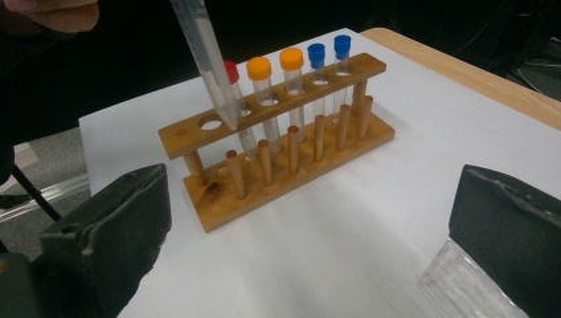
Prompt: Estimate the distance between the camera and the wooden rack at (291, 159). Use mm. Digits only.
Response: 286

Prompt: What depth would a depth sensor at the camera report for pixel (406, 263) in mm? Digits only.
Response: 243

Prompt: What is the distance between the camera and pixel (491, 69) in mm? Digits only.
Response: 1371

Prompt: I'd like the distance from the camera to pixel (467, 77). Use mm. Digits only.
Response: 462

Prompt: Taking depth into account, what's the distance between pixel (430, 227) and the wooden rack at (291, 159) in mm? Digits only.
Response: 143

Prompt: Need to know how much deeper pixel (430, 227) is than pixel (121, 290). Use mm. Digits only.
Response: 201

